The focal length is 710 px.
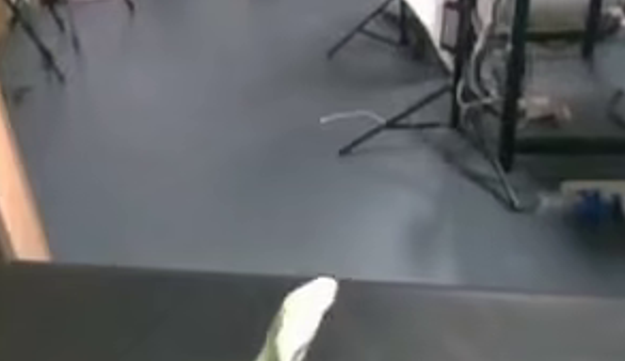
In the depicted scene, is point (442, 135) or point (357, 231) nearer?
point (357, 231)

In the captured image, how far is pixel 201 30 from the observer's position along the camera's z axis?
3.764 m

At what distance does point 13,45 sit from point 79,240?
86.30 inches

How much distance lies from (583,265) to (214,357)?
154.4cm

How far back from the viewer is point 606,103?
103.17 inches

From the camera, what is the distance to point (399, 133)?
2.460m

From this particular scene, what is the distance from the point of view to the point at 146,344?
37.1cm

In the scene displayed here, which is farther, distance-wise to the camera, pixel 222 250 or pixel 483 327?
pixel 222 250

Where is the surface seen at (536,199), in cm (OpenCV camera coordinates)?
(62.1, 5.7, 201.9)

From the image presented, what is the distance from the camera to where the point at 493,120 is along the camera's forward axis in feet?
7.949

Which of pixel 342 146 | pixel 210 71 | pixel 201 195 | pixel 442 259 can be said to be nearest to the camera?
pixel 442 259

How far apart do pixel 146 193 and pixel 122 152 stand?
0.359m

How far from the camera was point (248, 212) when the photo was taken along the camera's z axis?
2.042 m

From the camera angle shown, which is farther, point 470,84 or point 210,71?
point 210,71

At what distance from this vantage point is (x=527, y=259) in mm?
1763

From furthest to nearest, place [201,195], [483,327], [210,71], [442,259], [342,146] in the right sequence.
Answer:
[210,71] → [342,146] → [201,195] → [442,259] → [483,327]

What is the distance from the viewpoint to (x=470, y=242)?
6.052 ft

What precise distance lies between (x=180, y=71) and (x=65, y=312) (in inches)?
113.95

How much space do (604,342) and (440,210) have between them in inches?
64.62

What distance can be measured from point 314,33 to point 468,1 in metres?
1.612

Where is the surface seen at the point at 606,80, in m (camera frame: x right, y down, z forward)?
(1.115, -0.377, 2.801)

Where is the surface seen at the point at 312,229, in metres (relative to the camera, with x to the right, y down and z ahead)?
(-0.005, 0.138, 1.951)

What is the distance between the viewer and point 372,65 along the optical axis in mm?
3108
